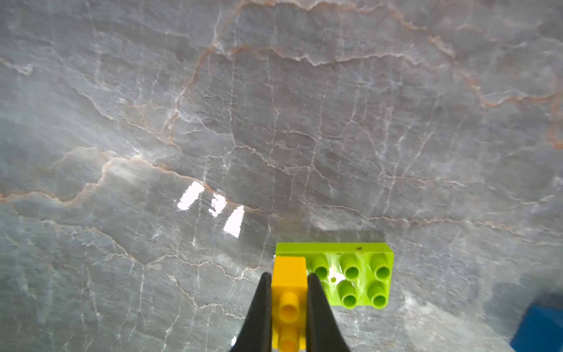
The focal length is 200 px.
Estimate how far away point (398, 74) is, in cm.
9.1
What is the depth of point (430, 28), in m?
0.087
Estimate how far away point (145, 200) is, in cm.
10.4
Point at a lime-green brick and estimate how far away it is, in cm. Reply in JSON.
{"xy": [352, 268], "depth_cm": 10.1}
